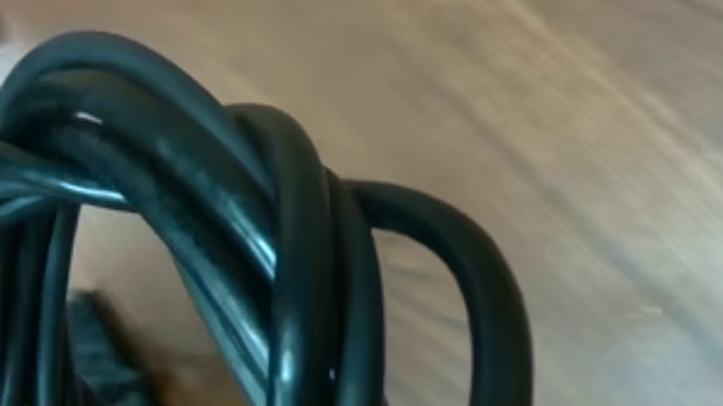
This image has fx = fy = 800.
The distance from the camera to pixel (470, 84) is 50.0 centimetres.
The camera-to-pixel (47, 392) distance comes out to 14.1 centimetres.
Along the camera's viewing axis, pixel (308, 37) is 56.6 centimetres out.
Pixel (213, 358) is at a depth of 55.2 centimetres.
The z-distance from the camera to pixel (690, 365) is 40.8 centimetres.
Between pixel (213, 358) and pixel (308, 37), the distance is 23.4 centimetres.
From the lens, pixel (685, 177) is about 42.8 centimetres away.
